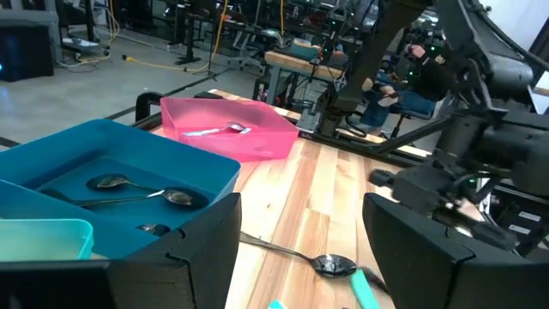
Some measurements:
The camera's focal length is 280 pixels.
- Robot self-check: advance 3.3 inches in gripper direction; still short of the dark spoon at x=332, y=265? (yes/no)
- yes
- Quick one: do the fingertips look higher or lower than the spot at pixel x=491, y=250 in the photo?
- higher
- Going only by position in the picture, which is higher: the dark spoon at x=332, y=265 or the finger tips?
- the finger tips
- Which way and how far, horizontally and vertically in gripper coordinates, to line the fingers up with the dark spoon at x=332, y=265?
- 6.0 centimeters right and 19.6 centimeters down
